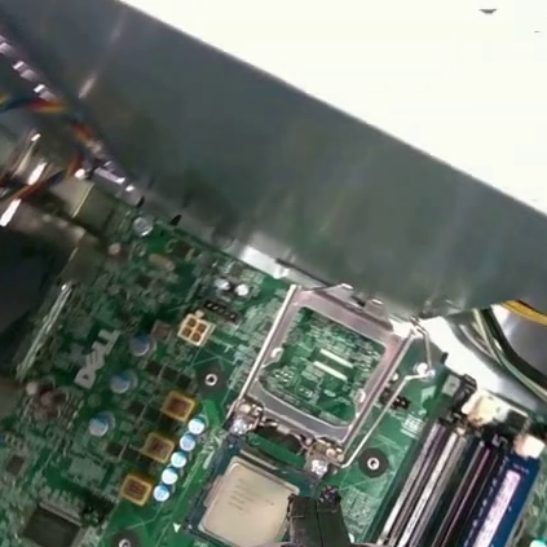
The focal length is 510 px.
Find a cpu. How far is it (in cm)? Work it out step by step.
Pixel: (245, 502)
Edge pixels: (230, 544), (269, 467)
Span in the image = √((269 − 230)² + (544 − 467)²) = 86 px
True span ≈ 3.4 cm
Depth = focal length × true span ÷ span in the image = 510 × 3.4 ÷ 86 = 20.2 cm
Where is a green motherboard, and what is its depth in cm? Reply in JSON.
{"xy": [105, 388], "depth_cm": 21.1}
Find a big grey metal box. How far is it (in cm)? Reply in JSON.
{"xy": [415, 141], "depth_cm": 7.5}
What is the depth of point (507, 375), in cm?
22.1
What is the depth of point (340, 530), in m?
0.129
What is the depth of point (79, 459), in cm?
20.9
